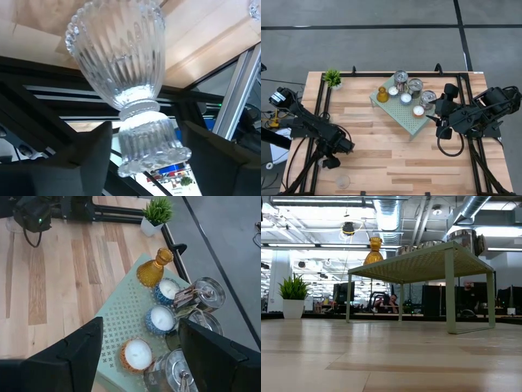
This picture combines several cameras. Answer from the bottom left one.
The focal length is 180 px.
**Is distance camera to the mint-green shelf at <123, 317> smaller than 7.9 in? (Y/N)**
N

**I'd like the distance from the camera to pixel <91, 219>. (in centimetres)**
about 67.5 cm

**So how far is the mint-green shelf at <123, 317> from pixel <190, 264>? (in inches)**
about 75.1 in

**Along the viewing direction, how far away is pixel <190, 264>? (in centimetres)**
about 210.4 cm

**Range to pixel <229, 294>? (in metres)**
about 2.074 m

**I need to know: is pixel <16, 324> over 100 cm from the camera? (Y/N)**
N

